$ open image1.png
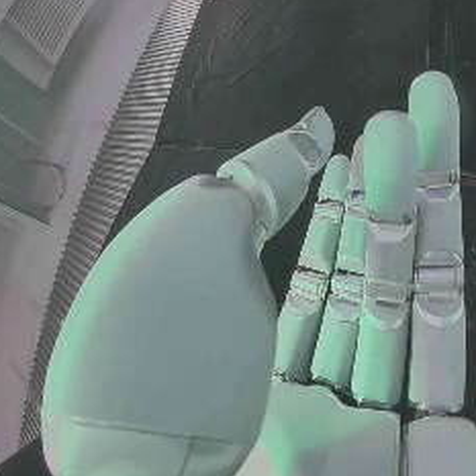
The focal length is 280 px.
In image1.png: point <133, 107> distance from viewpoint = 1.51 metres
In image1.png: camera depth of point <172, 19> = 1.55 metres
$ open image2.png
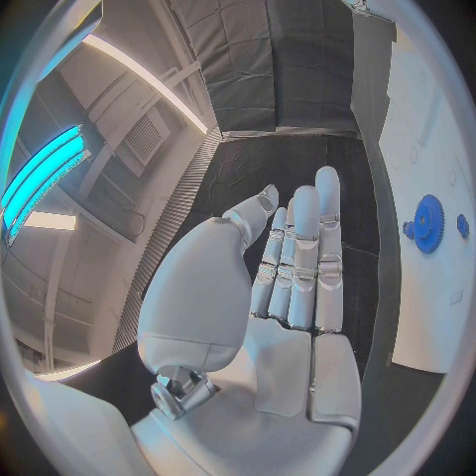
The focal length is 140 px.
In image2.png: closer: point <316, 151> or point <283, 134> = Point <316, 151>
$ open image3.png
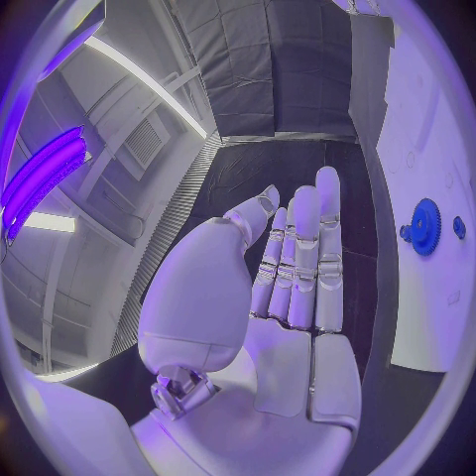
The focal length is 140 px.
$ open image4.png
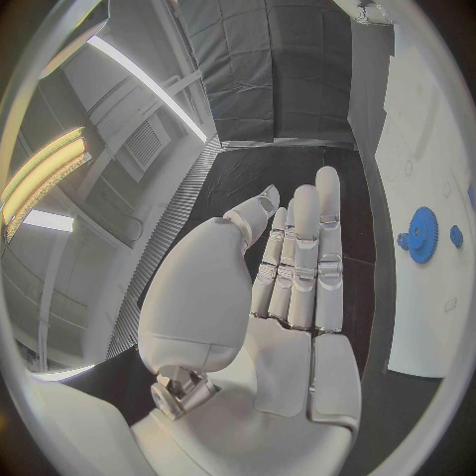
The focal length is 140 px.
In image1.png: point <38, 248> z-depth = 1.54 metres
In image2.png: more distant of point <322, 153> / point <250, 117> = Point <250, 117>
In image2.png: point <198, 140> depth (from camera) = 1.85 metres
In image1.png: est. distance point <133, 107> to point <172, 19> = 0.54 metres
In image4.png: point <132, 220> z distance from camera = 1.46 metres
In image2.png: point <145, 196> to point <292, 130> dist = 1.90 metres
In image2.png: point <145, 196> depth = 1.55 metres
